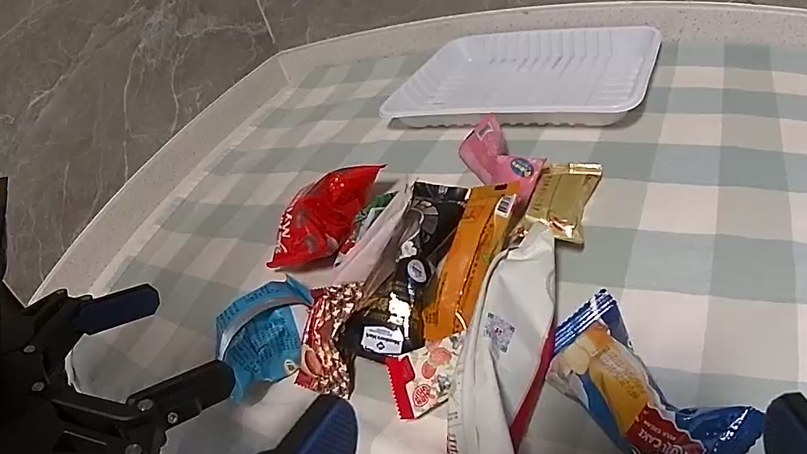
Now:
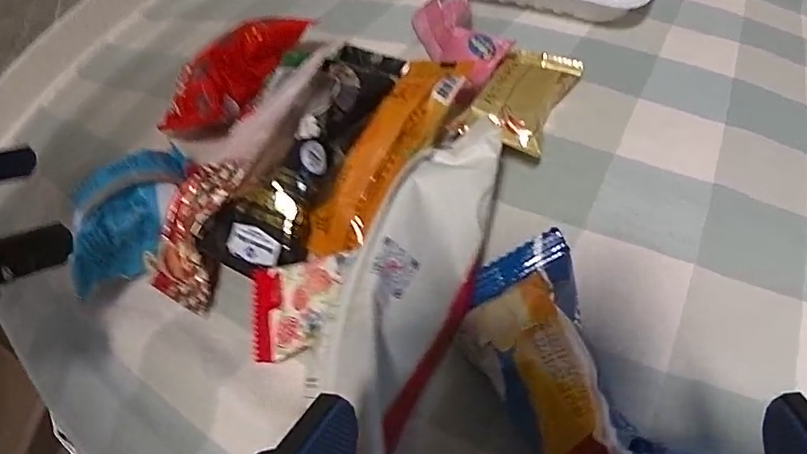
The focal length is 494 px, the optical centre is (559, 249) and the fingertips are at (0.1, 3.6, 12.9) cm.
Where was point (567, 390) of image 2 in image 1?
[626, 383]
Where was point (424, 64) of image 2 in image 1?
[481, 189]
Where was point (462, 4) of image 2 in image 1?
[497, 134]
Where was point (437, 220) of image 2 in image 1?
[520, 298]
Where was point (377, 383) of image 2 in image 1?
[502, 414]
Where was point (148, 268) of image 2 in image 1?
[289, 371]
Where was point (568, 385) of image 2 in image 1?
[626, 380]
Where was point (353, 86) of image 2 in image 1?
[433, 215]
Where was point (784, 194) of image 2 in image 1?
[773, 228]
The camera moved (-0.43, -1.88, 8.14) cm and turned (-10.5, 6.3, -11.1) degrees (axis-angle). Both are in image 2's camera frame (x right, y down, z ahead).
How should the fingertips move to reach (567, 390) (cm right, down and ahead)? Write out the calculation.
Same point in image 1: (626, 383)
Lens distortion: small
Without the rotation = (626, 383) rotated by (10.5, -6.3, 11.1) degrees = (553, 294)
Disparity in y = 294 − 390 = -96 px
Pixels from centre = 294 − 249 = 45 px
Depth = (focal length × move down − pixels from centre × move ahead) / disparity = (494 × (-1.88) − 45 × 8.14) / (-96) = (-928.72 − 366.3) / (-96) = -1295.02 / (-96) = 13.5 cm
Right of the camera = (x − centre x) × depth / focal length = (567 − 559) × 13.5 / 494 = 0.2 cm
Down from the camera = (y − centre y) × depth / focal length = (390 − 249) × 13.5 / 494 = 3.9 cm
From the fingertips = (right, down, depth) − fingertips = (0.2, 3.9, 13.5) − (0.1, 3.6, 12.9) = (0.1, 0.3, 0.6) cm
Between the fingers? yes
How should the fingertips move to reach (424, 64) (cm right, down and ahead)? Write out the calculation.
Same point in image 1: (481, 189)
Lens distortion: too large to triangulate
Depth ≈ 24.8 cm
Right of the camera ≈ -7.4 cm
Down from the camera ≈ -10.1 cm
From the fingertips = (right, down, depth) − fingertips = (-7.4, -10.1, 24.8) − (0.1, 3.6, 12.9) = (-7.5, -13.7, 11.9) cm
Between the fingers? no
